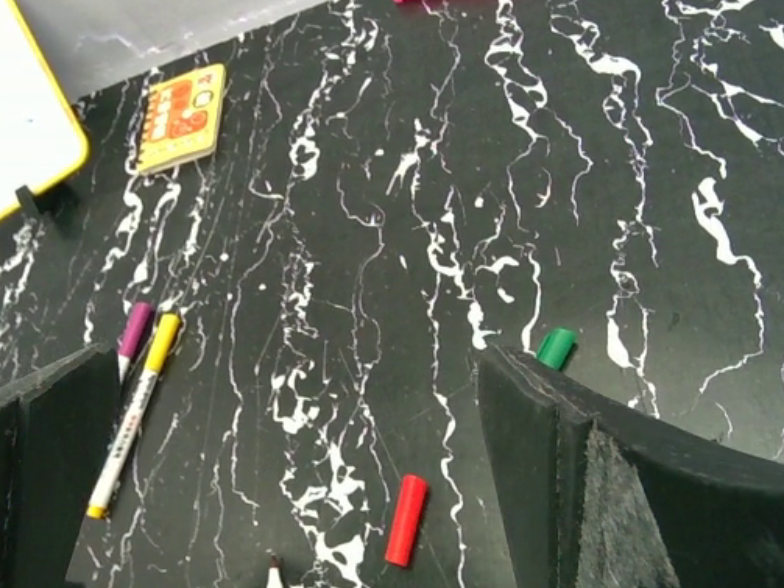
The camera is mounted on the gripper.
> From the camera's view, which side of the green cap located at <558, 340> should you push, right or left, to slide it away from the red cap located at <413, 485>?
Left
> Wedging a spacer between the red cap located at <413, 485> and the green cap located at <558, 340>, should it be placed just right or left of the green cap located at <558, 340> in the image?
Left
